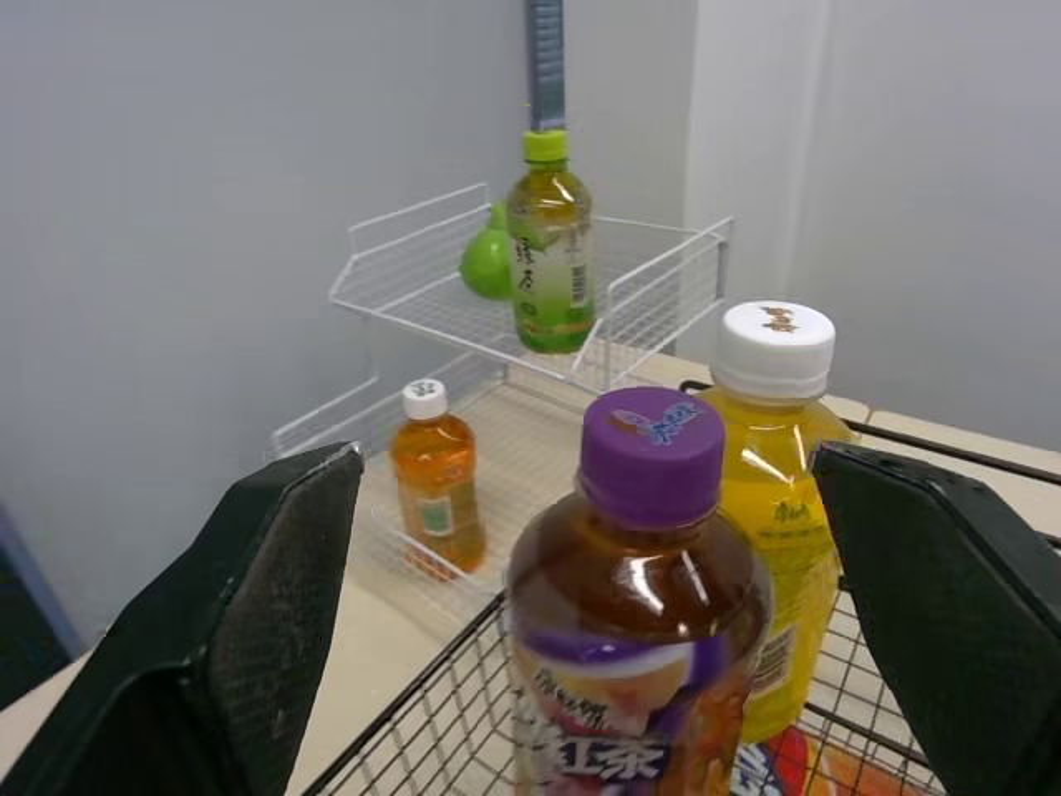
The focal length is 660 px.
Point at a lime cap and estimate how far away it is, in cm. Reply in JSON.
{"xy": [542, 145], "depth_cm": 42.7}
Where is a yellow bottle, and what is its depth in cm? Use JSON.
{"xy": [771, 360], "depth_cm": 17.2}
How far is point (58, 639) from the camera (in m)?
0.592
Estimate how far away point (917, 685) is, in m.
0.075
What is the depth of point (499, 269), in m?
0.550
